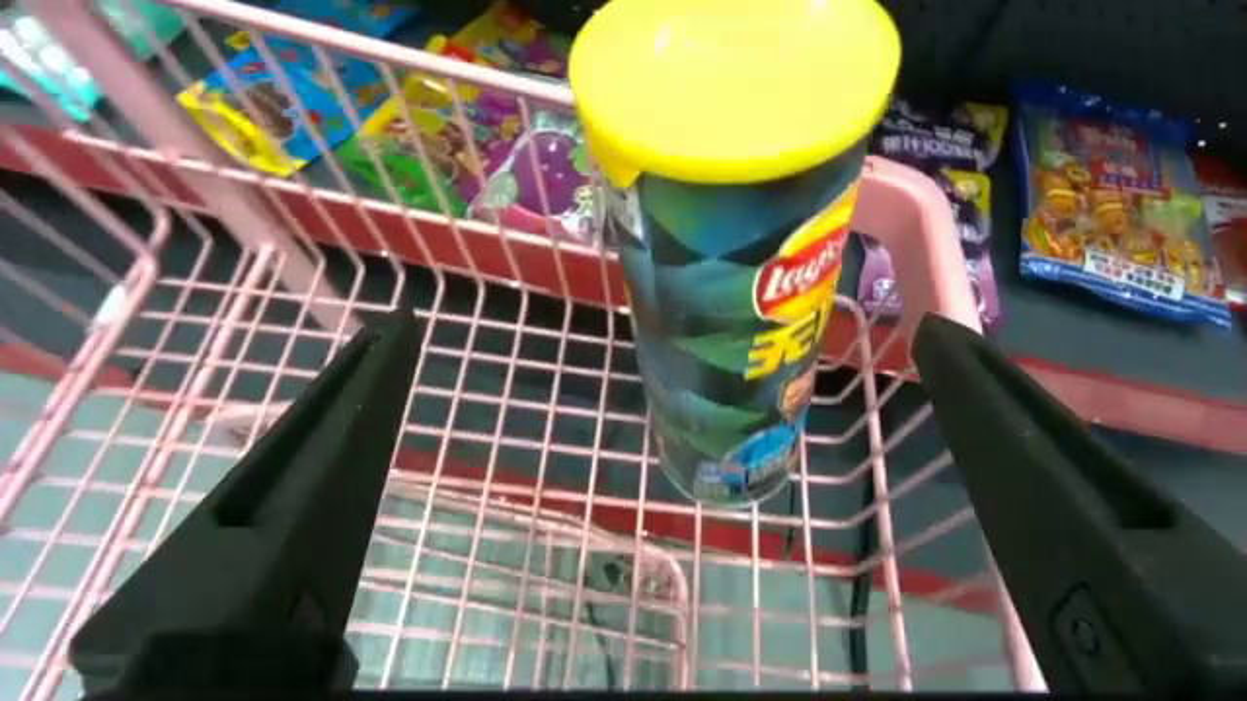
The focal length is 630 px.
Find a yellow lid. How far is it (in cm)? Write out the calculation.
Pixel: (729, 88)
Opposite edges: (575, 93), (887, 93)
Size in the image = 887 - 575 = 312 px
Real size ~ 6.3 cm
Depth = focal length * real size / size in the image = 630 * 6.3 / 312 = 12.7 cm
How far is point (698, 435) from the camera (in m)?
0.220
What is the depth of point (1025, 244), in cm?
48.1
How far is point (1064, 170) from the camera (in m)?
0.516
